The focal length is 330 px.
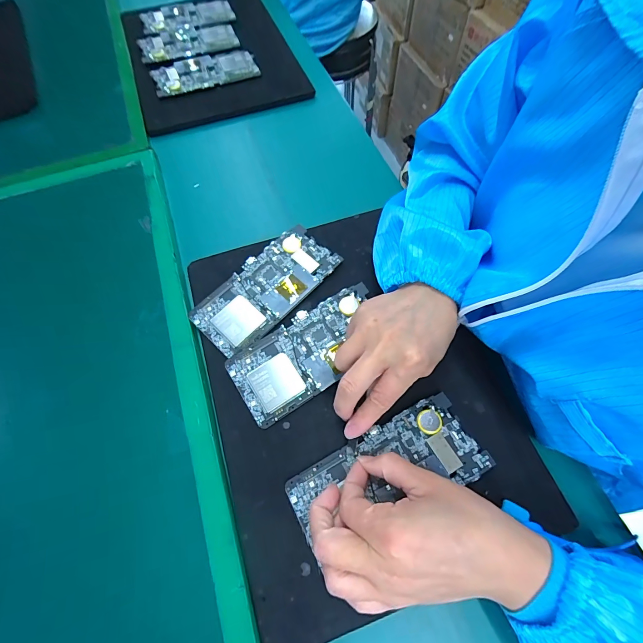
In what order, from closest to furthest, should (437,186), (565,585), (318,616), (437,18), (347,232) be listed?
(565,585), (318,616), (437,186), (347,232), (437,18)

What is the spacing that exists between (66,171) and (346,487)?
0.49m

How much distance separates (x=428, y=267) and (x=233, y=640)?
306 millimetres

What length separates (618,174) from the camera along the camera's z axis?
159mm

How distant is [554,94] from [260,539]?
0.37 m

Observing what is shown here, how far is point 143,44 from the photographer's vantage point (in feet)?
1.76

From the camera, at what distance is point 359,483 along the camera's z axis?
252mm

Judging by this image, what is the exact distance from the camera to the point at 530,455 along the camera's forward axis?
28.4 cm

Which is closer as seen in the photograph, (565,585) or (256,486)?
(565,585)

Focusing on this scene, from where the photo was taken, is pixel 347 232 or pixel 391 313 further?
pixel 347 232

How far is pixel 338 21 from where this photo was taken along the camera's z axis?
0.88 meters

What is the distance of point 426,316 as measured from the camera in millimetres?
267

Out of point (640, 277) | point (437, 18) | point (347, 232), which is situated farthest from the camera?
point (437, 18)

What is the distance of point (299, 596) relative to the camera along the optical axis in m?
0.24

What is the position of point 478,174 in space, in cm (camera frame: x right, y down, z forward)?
(15.6, -14.7, 33.1)

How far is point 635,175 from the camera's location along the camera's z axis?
0.516ft

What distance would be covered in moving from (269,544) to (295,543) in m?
0.02

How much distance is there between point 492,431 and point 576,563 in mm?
107

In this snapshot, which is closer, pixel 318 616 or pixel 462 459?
pixel 318 616

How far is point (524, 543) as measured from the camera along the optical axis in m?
0.20

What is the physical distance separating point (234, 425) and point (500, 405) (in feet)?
0.78

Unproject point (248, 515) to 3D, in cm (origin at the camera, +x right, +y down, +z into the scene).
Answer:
(-5.7, 15.1, 26.0)

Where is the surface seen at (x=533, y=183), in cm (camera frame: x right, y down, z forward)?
(15.4, -10.1, 24.2)
